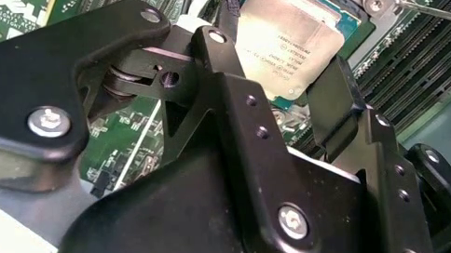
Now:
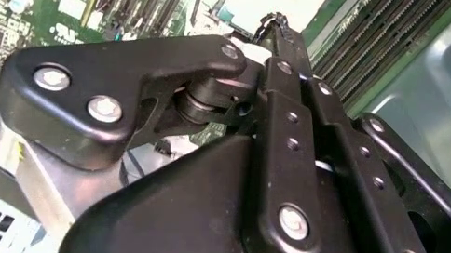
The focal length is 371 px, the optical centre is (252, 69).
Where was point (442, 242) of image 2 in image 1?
on the gripper
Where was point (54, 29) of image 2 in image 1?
hidden
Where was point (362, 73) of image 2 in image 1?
hidden
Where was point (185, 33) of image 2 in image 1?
hidden
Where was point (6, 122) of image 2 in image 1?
out of view
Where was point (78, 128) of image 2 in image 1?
moved
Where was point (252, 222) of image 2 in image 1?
on the gripper
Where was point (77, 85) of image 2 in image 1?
on the gripper
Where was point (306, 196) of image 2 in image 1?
on the gripper
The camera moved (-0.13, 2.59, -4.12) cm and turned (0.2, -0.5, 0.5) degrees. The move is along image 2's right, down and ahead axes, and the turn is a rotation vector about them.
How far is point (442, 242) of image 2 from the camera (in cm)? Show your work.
Match in image 1: it moves with the camera, so can't triangulate
Estimated depth ≈ 9.8 cm
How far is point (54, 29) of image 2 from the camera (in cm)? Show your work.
Match in image 1: hidden, so can't triangulate
Estimated depth ≈ 21.8 cm
